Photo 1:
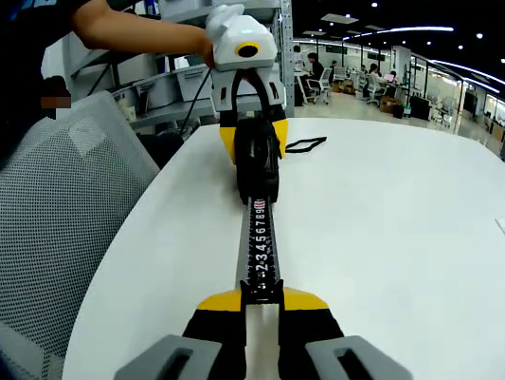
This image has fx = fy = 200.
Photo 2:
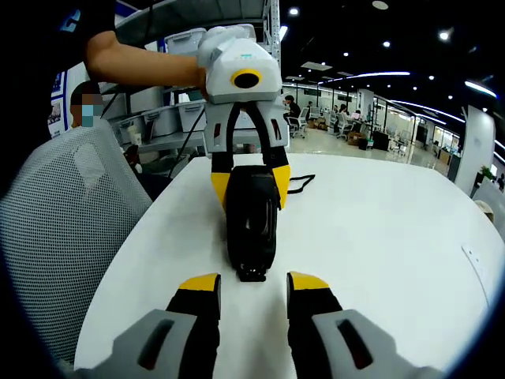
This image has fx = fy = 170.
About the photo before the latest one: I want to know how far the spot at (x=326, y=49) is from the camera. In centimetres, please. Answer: Approximately 467.8 cm.
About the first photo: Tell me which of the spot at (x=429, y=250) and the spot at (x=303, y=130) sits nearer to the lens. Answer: The spot at (x=429, y=250).
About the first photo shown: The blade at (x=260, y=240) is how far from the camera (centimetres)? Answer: Approximately 15.1 cm.
